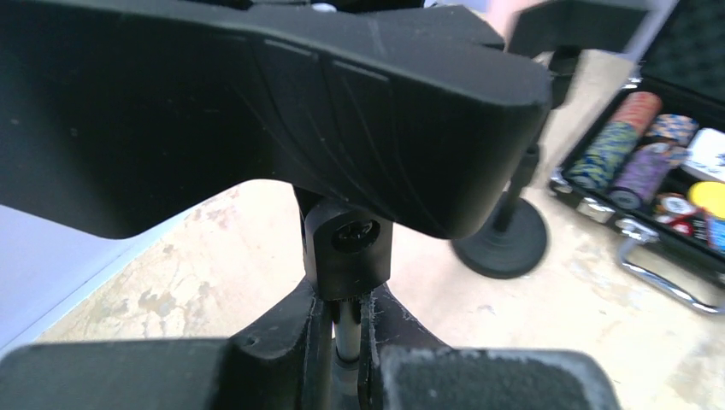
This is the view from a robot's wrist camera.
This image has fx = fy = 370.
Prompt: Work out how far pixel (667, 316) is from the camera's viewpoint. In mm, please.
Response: 359

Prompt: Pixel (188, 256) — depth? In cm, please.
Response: 45.0

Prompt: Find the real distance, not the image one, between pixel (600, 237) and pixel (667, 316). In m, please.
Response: 0.096

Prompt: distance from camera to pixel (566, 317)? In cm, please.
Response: 36.8

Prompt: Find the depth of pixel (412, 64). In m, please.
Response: 0.049

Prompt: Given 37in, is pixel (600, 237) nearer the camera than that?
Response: Yes

